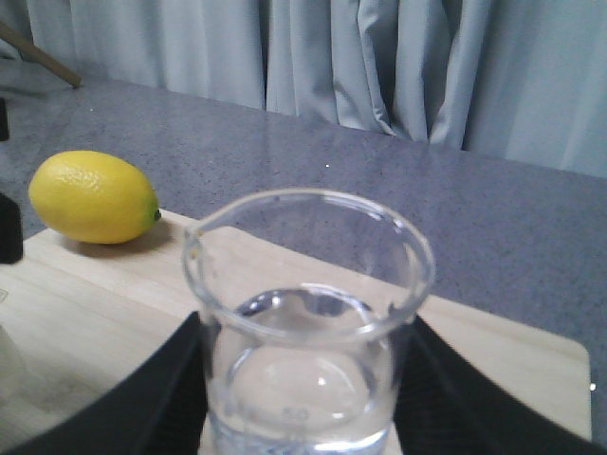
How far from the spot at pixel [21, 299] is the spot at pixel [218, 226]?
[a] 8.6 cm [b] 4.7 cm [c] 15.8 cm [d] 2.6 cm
[c]

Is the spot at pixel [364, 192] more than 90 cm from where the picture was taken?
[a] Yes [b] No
[b]

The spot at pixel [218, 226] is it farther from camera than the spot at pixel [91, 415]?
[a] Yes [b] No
[a]

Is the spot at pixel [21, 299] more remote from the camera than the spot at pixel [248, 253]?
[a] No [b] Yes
[b]

